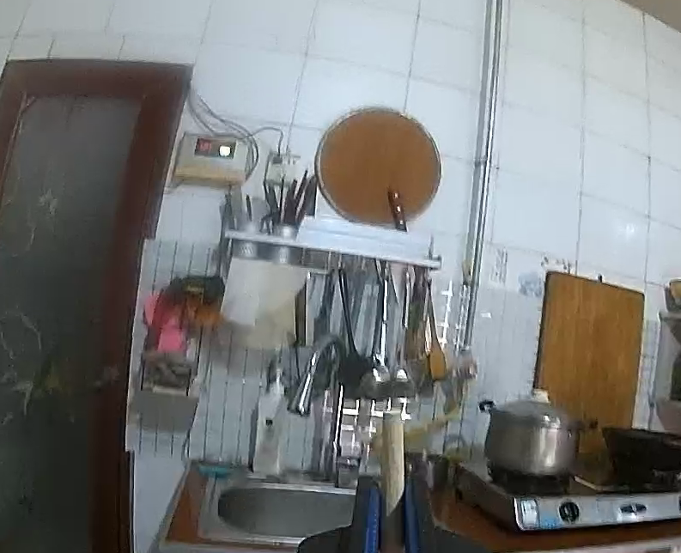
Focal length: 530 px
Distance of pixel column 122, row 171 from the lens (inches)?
Its depth is about 56.6 inches.

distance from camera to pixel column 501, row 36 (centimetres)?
That's 168.9 centimetres.

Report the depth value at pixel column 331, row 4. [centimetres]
158.8 centimetres, roughly.

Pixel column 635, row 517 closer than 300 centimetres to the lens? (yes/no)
yes

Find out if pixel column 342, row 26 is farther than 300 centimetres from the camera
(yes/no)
no

